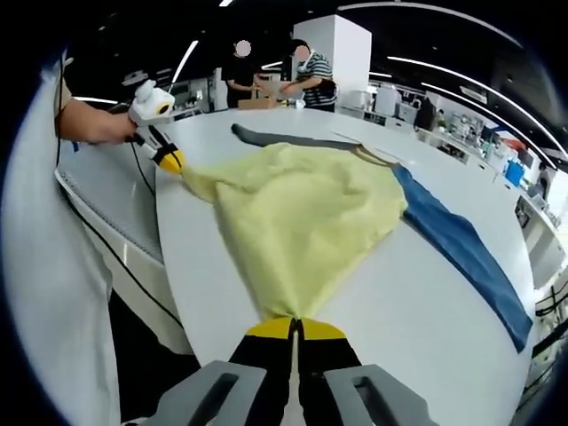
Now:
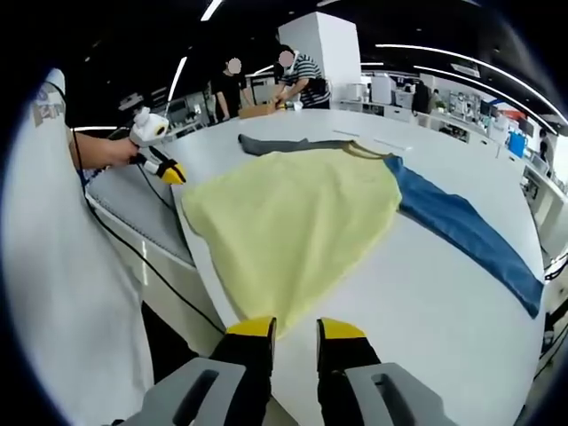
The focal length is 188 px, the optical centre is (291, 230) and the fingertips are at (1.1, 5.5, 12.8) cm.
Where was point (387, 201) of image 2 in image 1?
[392, 209]
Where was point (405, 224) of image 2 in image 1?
[407, 234]
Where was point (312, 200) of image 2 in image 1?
[317, 196]
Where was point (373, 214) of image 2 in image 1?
[377, 219]
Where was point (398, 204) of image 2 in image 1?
[403, 213]
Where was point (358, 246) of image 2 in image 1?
[359, 248]
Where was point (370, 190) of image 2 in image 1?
[376, 195]
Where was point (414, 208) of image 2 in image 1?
[420, 222]
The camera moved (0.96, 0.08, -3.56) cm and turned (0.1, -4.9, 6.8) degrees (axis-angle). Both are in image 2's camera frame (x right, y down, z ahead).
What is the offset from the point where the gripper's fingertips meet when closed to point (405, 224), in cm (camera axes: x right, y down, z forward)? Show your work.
Match in image 1: (407, 234)
Lens distortion: too large to triangulate
Depth by eye ≈ 21.5 cm
Right of the camera ≈ 15.0 cm
Down from the camera ≈ -0.7 cm
Offset = (right, down, depth) - fingertips = (15.0, -0.7, 21.5) - (1.1, 5.5, 12.8) = (13.9, -6.2, 8.7) cm
If I closed now, would that point be between the fingertips? no
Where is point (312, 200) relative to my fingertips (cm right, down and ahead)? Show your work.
Match in image 1: (317, 196)
Lens distortion: too large to triangulate
Depth by eye ≈ 27.3 cm
Right of the camera ≈ 3.2 cm
Down from the camera ≈ -4.5 cm
Offset = (right, down, depth) - fingertips = (3.2, -4.5, 27.3) - (1.1, 5.5, 12.8) = (2.1, -10.0, 14.5) cm
If I closed now, would that point be between the fingertips? no
